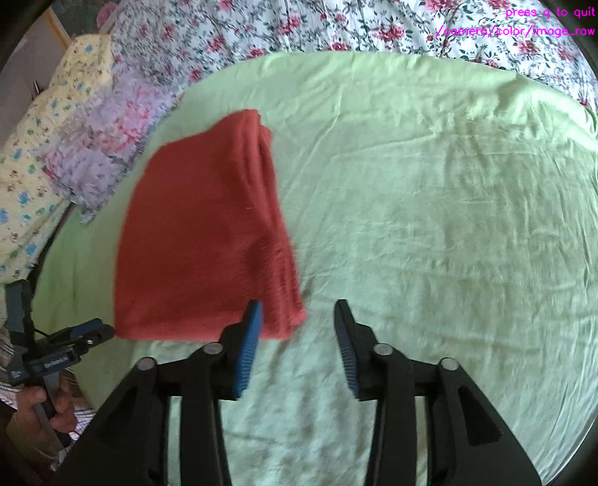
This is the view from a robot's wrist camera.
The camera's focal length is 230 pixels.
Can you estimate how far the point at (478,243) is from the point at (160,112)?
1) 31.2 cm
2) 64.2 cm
2
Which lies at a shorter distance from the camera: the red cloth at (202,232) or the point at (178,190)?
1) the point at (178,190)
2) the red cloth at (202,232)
2
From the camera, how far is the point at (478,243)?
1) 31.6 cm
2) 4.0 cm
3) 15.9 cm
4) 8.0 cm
3
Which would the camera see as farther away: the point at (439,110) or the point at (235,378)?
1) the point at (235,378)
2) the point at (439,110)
2
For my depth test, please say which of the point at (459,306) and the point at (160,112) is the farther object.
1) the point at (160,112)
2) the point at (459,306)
1
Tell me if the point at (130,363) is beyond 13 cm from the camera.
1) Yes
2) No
1
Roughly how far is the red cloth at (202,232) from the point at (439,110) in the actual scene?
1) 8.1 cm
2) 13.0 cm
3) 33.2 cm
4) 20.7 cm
3
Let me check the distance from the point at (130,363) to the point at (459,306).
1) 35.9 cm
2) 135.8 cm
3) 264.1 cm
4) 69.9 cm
1
